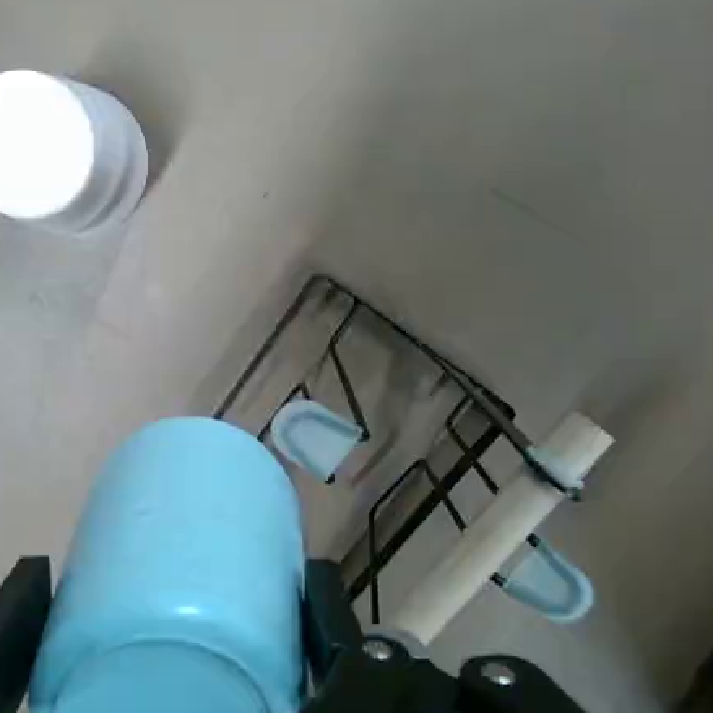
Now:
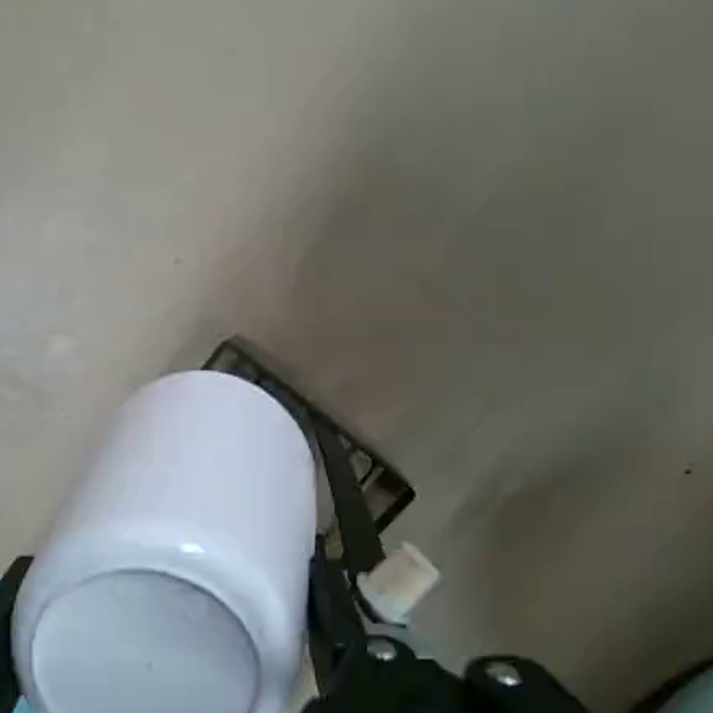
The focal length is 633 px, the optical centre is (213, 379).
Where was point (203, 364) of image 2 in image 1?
[295, 298]
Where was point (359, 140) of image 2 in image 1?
[445, 58]
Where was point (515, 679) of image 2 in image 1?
on the gripper
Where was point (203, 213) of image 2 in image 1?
[290, 146]
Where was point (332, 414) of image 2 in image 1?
[428, 341]
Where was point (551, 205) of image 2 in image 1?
[646, 108]
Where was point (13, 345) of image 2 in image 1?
[107, 293]
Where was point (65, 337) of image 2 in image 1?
[158, 281]
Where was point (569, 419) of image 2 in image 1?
[671, 329]
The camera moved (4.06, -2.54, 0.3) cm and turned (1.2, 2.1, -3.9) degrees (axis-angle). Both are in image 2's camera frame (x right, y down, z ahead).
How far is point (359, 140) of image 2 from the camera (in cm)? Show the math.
Same point in image 1: (445, 58)
Lens distortion: small
Corrected for the turn = (445, 58) rotated by (-1.2, -2.1, 3.9) degrees = (437, 94)
Shift in x = 437 - 359 = 78 px
Pixels from centre = 437 - 213 = 224 px
Depth = (focal length · move right - pixels from centre · move ahead) / shift = (633 · 4.06 - 224 · 0.3) / 78 = (2569.98 - 67.2) / 78 = 2502.78 / 78 = 32.1 cm
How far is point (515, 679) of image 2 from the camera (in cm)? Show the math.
Same point in image 1: it moves with the camera, so can't triangulate
Estimated depth ≈ 9.4 cm
